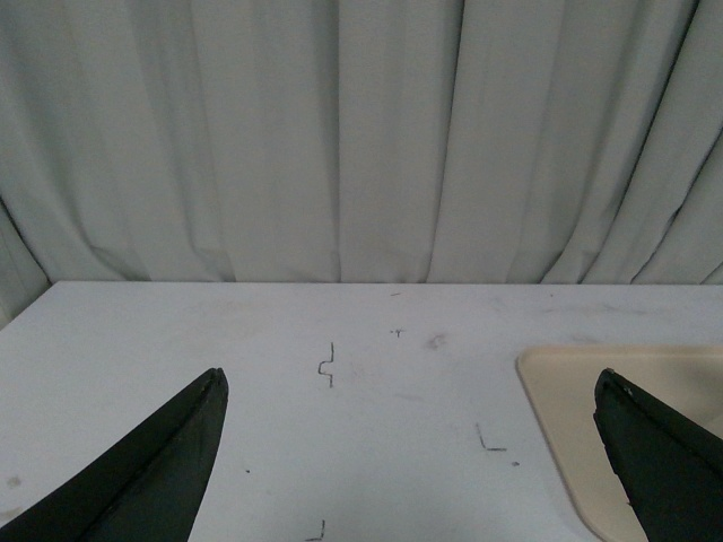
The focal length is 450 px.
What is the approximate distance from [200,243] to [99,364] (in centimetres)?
18.2

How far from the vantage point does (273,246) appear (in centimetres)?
57.3

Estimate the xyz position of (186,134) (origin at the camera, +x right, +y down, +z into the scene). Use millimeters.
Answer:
(-192, -157, 495)

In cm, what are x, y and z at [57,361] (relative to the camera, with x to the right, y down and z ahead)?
(-32.9, 9.1, 48.4)

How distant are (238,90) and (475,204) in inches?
11.43

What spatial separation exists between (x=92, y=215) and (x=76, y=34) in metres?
0.21

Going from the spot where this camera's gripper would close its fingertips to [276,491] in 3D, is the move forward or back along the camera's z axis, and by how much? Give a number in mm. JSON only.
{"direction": "forward", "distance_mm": 256}

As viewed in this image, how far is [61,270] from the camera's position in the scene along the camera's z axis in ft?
1.97

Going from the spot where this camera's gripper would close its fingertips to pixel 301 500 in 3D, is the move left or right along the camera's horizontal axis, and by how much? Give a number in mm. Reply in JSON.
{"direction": "left", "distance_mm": 56}

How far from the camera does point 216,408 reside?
93 millimetres

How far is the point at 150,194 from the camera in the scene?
0.53 m

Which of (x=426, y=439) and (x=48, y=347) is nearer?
(x=426, y=439)

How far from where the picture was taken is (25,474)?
370mm

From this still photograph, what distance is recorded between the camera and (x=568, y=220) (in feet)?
1.86

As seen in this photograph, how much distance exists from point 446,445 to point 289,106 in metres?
0.37

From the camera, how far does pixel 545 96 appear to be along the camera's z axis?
0.46 metres

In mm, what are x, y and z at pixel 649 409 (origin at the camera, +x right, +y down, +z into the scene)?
(55, 25, 85)

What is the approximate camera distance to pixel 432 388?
1.498 feet

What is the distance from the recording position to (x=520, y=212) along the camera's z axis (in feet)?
1.78

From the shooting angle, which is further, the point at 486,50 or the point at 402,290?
the point at 402,290

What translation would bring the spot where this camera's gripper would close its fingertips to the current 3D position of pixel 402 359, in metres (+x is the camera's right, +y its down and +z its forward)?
(0.037, 0.068, 0.392)

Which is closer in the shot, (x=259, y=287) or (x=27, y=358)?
(x=27, y=358)

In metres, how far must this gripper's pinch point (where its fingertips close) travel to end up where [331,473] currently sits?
0.31

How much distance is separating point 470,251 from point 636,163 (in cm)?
21.4

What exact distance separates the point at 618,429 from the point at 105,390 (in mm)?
481
